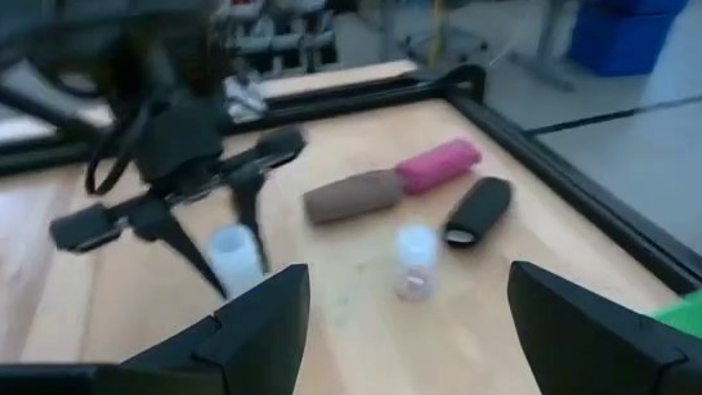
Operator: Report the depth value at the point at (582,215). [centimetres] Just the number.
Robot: 43.6
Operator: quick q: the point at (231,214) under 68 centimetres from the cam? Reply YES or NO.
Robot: YES.
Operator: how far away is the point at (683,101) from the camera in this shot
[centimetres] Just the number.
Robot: 254.7
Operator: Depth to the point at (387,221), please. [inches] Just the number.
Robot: 17.6
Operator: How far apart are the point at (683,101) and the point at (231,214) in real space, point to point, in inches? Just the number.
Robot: 122.9
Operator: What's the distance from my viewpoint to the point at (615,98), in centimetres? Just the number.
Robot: 263.5
